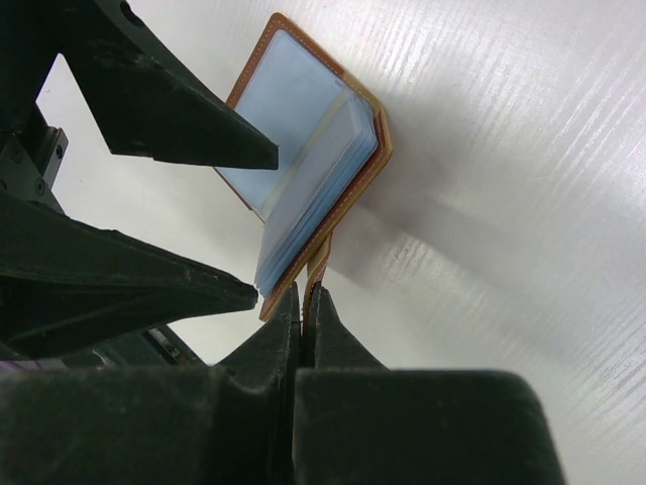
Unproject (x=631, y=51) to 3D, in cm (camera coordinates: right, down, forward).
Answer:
(11.6, -7.4, 14.9)

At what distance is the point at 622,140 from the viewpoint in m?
0.15

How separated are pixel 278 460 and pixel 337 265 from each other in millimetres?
171

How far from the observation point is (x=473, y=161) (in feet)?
0.61

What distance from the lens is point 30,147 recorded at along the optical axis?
0.512 feet

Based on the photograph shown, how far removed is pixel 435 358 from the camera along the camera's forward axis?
21.1 cm

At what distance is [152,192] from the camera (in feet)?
1.03

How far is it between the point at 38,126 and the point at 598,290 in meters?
0.24

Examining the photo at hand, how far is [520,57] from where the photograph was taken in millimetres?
168

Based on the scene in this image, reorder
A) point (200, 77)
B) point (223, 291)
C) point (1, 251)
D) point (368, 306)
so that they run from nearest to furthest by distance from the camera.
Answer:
point (1, 251) < point (223, 291) < point (368, 306) < point (200, 77)

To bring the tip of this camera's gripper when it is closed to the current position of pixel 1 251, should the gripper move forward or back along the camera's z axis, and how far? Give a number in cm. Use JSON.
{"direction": "back", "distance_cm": 6.1}

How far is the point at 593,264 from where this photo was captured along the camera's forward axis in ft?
0.55

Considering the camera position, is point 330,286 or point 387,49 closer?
point 387,49

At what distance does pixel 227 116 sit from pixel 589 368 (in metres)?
0.19

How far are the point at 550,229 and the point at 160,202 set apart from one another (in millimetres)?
267

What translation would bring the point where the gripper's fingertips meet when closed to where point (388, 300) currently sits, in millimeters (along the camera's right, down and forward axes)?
(41, 11, 71)

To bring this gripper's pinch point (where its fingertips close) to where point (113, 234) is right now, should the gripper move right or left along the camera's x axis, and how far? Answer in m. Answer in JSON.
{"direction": "left", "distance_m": 0.055}

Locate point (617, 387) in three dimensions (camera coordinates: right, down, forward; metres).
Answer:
(0.126, 0.062, 0.169)

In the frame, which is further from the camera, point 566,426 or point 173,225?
point 173,225

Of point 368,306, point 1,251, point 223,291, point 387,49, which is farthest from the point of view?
point 368,306

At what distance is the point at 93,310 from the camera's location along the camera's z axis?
128mm

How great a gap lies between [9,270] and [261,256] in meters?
0.12

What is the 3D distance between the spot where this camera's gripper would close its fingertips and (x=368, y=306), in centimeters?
8.6

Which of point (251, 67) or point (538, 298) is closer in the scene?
point (538, 298)

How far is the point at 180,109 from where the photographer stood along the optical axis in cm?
16.2

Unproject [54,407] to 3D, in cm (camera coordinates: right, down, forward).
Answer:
(-2.2, 1.3, 3.2)

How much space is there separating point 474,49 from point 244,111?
138mm
